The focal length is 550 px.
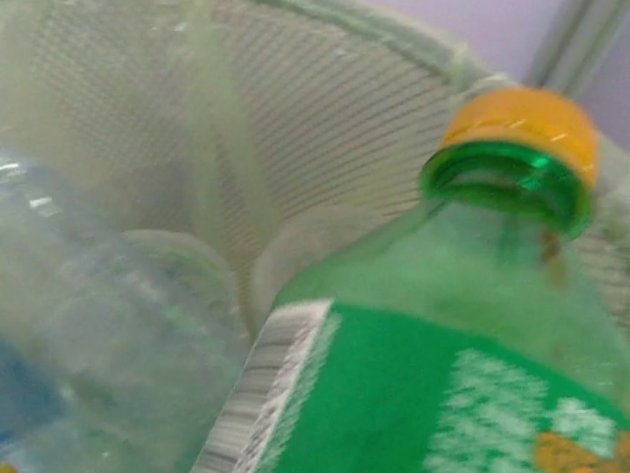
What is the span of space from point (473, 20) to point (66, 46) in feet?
1.101

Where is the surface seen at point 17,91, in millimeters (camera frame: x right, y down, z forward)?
(-98, -48, 175)

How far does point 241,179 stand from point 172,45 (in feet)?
0.190

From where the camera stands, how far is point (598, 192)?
0.126 metres

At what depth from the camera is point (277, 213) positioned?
225mm

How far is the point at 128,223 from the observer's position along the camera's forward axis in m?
0.236

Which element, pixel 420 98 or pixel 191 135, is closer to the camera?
pixel 420 98

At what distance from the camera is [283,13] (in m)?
0.163

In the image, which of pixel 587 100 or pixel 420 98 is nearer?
pixel 420 98

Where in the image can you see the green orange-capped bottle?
(458, 469)

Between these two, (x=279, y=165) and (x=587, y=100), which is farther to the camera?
(x=587, y=100)

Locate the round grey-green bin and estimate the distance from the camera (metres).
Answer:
(108,77), 0.182 metres

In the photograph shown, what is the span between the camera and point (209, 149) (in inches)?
8.09

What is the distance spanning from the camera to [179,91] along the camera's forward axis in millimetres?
188

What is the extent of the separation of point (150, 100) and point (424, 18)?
0.278 m

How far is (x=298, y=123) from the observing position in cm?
18.8

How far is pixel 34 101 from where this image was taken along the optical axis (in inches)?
7.09

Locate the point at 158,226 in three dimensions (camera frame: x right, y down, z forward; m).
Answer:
(-0.070, -0.005, 0.240)

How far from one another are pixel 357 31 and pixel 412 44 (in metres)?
0.016

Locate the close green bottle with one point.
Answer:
(416, 469)
